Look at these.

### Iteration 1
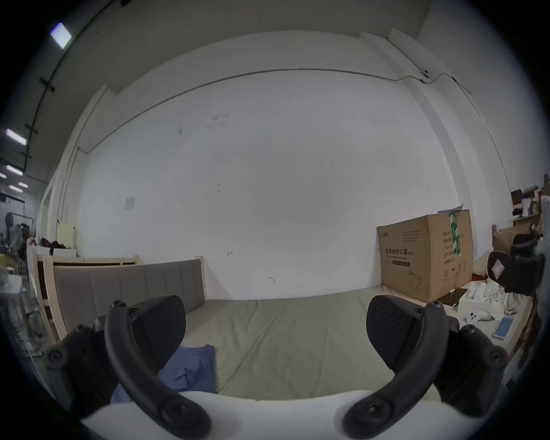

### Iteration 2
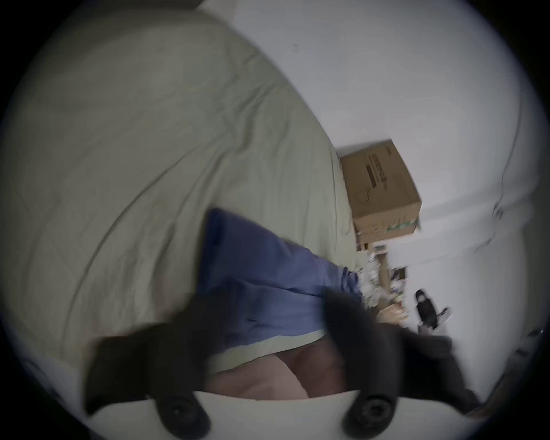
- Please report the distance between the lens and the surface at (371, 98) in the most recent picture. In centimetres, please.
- About 75 cm from the camera.
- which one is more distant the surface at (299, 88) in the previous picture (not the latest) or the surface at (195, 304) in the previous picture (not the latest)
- the surface at (299, 88) in the previous picture (not the latest)
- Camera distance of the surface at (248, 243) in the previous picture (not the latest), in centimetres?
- Around 130 cm.
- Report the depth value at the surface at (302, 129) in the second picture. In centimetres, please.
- Estimated at 50 cm.
